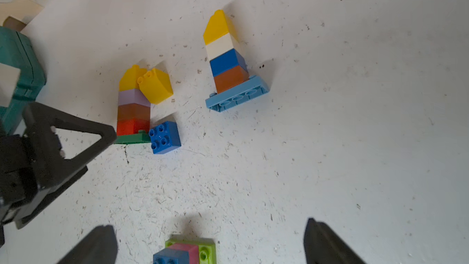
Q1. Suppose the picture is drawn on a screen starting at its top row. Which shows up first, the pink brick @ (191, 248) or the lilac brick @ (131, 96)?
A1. The lilac brick

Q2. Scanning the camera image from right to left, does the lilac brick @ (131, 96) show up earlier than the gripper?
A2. No

